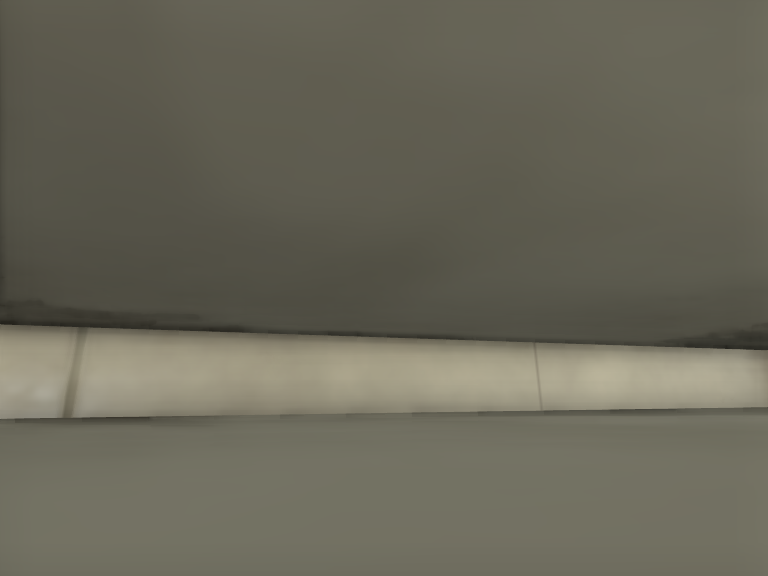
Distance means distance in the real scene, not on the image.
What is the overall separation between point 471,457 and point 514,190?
13.6cm

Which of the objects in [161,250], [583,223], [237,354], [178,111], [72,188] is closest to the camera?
[178,111]

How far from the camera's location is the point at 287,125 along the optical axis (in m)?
0.139

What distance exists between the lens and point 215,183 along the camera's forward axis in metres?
0.175

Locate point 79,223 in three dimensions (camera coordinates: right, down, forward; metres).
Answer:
(-0.155, -0.033, 0.212)

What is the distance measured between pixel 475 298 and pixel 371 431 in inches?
9.17

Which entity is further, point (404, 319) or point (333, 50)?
point (404, 319)

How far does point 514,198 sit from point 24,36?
0.573 feet

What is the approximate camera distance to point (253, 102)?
0.129 meters

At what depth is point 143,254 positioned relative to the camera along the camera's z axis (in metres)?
0.255

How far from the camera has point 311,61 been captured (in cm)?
11.4

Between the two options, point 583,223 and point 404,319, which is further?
point 404,319

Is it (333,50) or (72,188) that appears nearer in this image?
(333,50)

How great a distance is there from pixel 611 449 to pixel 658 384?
2.374 ft

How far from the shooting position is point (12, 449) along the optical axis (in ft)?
0.333

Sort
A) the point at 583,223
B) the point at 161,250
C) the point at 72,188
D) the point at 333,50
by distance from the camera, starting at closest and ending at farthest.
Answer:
the point at 333,50 → the point at 72,188 → the point at 583,223 → the point at 161,250

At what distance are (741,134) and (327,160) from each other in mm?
148

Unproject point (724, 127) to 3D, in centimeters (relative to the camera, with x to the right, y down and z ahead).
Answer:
(11.7, -5.5, 14.3)

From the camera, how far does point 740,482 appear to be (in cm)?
5.1

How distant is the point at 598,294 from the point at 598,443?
0.293 meters

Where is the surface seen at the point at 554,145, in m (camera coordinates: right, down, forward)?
(0.062, -0.052, 0.152)

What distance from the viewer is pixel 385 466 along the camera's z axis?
0.219 feet

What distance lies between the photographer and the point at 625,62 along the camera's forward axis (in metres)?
0.115
